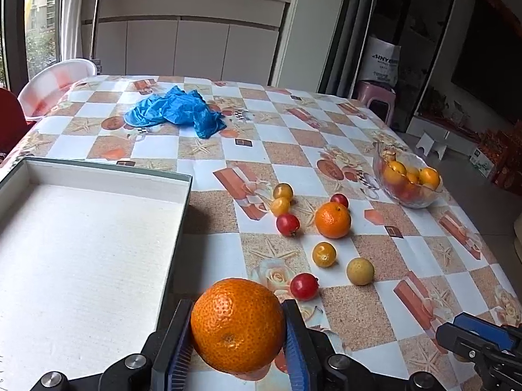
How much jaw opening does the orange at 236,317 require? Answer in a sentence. I'd put it at 0.035 meters.
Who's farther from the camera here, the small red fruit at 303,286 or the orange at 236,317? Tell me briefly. Looks like the small red fruit.
